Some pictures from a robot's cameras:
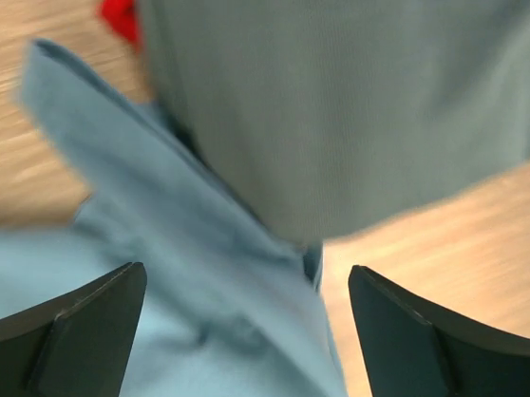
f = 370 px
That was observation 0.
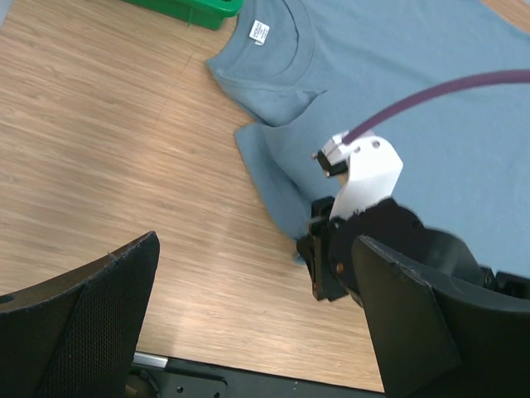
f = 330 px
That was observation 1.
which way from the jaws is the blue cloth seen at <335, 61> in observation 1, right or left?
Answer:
Right
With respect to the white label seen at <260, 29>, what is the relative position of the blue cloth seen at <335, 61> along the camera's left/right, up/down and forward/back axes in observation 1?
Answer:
Right 10.3 cm, down 2.7 cm and forward 3.4 cm
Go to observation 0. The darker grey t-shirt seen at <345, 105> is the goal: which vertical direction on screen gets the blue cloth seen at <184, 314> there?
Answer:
Up
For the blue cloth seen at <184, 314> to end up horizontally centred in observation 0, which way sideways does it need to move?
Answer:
Right
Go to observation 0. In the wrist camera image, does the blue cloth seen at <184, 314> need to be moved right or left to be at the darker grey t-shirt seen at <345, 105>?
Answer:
Right
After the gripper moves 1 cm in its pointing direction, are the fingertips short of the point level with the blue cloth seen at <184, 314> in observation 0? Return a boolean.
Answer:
True
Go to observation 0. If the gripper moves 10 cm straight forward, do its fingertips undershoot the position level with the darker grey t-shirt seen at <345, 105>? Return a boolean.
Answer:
False
